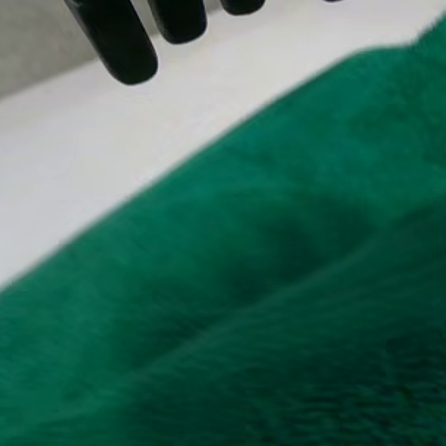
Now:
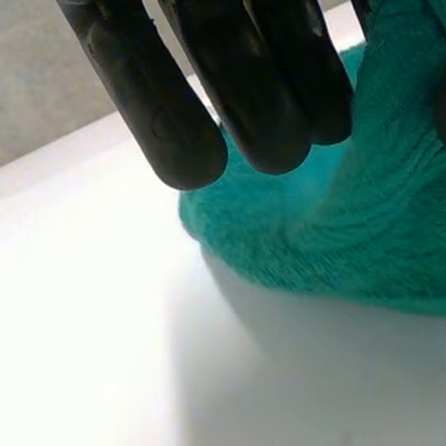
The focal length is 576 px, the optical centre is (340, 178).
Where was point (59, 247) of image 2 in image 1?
out of view
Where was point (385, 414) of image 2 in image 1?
out of view
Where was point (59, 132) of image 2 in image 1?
out of view
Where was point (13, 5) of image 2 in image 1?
out of view
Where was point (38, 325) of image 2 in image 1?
out of view
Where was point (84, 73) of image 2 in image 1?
out of view
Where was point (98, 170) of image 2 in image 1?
out of view
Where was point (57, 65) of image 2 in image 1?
out of view
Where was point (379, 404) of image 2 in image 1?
out of view
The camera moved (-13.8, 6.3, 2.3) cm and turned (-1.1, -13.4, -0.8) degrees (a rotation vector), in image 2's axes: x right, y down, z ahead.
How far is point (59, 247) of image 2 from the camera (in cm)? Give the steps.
Same point in image 1: out of view, so can't triangulate
Depth ≈ 35.6 cm
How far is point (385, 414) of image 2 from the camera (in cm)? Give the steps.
Same point in image 1: out of view, so can't triangulate
Depth ≈ 16.1 cm
